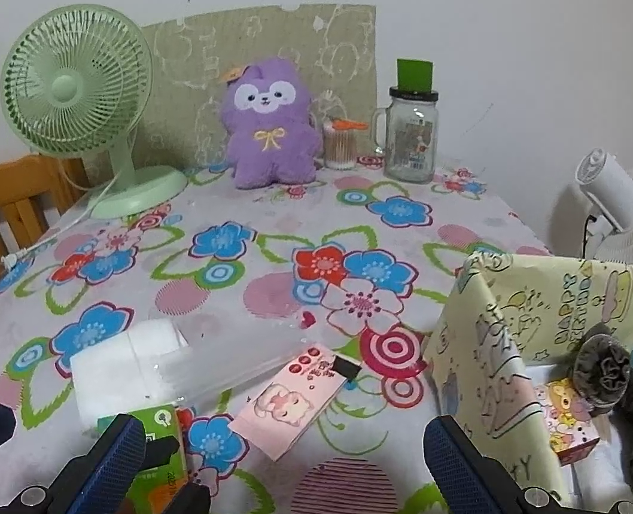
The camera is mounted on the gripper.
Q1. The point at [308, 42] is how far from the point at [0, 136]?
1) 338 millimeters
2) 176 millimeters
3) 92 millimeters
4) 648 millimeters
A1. 4)

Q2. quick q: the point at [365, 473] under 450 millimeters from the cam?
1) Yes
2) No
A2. 1)

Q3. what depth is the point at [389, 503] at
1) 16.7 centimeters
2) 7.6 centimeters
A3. 1)

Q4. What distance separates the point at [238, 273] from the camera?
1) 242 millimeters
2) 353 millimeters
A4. 2)

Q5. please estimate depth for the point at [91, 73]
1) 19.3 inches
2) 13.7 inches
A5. 2)

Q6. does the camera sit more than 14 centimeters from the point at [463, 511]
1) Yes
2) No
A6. 2)

